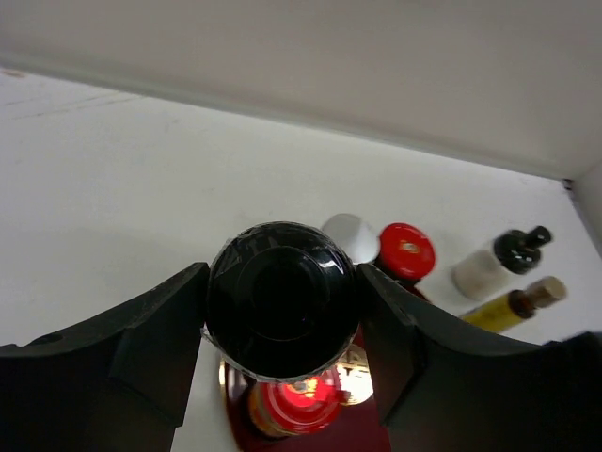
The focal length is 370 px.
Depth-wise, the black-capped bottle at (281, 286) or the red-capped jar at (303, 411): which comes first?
The black-capped bottle.
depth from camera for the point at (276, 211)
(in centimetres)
53.7 cm.
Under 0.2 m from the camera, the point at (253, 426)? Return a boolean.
False
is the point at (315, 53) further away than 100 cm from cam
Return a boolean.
False
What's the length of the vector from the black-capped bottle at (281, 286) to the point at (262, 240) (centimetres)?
1.8 cm.
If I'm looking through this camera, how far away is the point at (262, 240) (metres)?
0.131 m.
